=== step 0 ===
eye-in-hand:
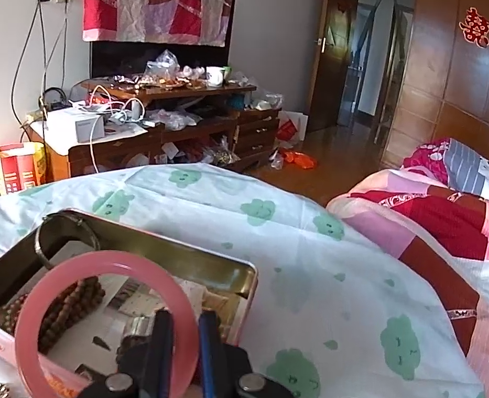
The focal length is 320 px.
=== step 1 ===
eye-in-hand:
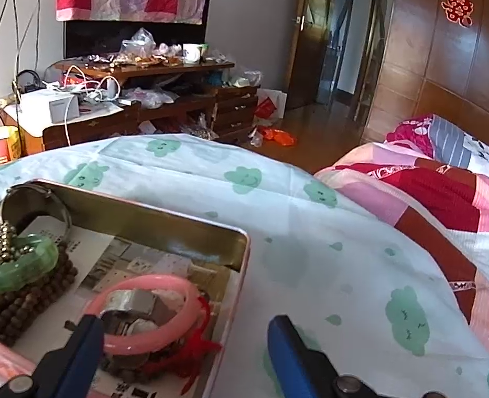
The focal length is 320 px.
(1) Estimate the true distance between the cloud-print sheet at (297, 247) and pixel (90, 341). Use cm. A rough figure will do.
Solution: ~24cm
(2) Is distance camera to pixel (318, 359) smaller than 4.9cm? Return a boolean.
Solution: False
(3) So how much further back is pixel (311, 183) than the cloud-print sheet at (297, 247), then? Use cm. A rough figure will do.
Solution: ~11cm
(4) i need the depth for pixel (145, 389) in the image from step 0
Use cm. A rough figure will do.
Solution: ~7cm
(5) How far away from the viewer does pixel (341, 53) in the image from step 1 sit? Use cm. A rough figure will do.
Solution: ~420cm
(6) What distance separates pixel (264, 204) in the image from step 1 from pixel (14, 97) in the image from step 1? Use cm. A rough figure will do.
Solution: ~135cm
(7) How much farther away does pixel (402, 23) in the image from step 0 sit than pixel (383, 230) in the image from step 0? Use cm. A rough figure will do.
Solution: ~307cm
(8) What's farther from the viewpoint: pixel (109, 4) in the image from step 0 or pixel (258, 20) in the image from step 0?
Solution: Pixel (258, 20) in the image from step 0
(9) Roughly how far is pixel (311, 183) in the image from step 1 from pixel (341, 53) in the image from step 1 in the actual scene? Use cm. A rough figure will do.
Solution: ~454cm
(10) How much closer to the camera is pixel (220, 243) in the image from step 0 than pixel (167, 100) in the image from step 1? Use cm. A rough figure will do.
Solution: 105cm
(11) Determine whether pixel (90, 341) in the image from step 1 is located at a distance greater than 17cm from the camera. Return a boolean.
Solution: False
